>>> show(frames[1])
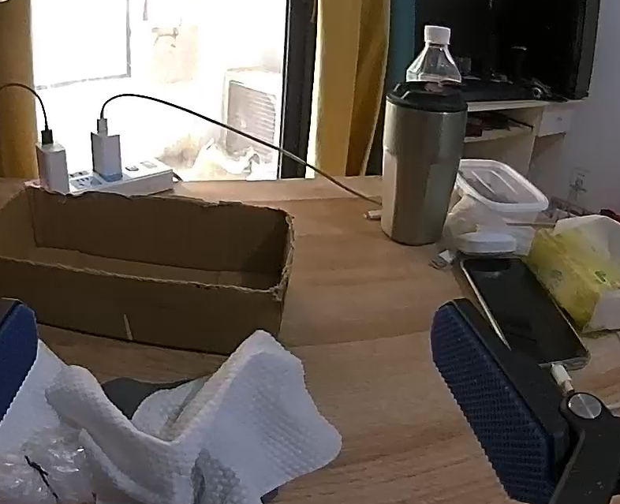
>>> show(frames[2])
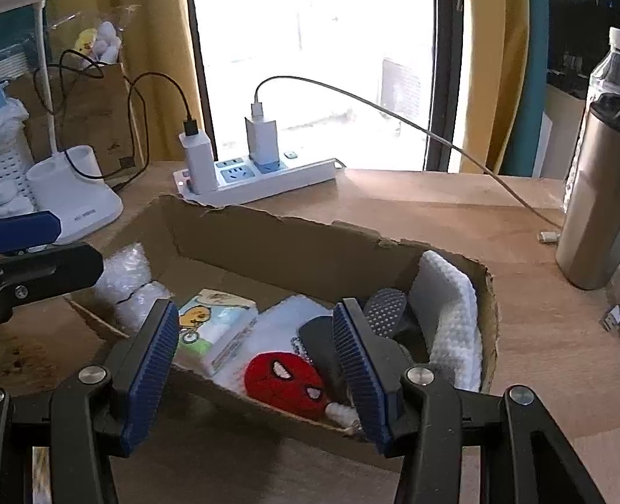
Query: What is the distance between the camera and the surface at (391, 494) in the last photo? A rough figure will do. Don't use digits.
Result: seventeen centimetres
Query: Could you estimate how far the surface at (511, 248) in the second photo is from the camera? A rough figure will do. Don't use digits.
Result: thirty-two centimetres
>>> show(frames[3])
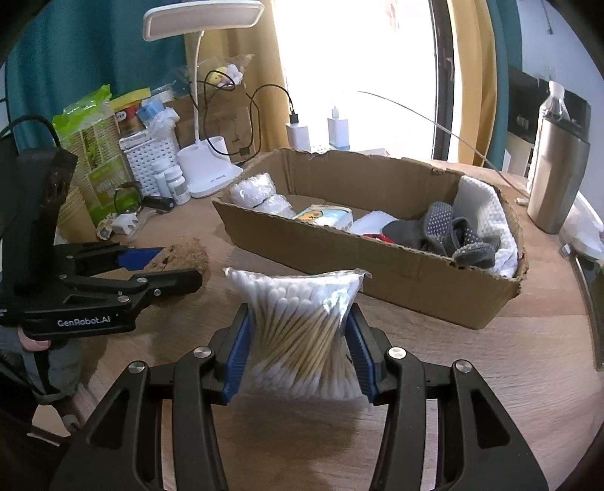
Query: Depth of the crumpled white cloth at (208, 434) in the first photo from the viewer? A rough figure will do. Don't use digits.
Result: twenty-three centimetres
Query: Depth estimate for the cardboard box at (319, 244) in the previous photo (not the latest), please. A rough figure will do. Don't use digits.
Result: twenty-five centimetres
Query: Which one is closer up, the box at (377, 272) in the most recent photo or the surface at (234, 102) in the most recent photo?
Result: the box at (377, 272) in the most recent photo
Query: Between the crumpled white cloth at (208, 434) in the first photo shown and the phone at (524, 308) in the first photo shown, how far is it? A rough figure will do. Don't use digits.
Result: thirty-one centimetres
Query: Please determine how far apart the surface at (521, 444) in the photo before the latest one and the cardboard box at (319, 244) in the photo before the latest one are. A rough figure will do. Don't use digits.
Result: twenty centimetres
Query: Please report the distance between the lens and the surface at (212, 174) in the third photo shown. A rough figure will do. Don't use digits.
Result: thirty-eight centimetres
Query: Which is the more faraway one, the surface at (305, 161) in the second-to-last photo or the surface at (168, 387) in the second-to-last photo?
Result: the surface at (305, 161) in the second-to-last photo
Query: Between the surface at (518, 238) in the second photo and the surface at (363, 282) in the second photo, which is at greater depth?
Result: the surface at (518, 238) in the second photo
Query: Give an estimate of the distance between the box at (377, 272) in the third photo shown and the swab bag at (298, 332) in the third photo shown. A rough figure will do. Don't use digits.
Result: seven centimetres
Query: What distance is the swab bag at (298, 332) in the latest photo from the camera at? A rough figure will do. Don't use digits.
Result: eleven centimetres
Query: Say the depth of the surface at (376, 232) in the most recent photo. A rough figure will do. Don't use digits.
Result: twenty-two centimetres
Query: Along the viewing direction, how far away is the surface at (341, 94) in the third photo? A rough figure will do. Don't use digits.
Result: one hundred one centimetres
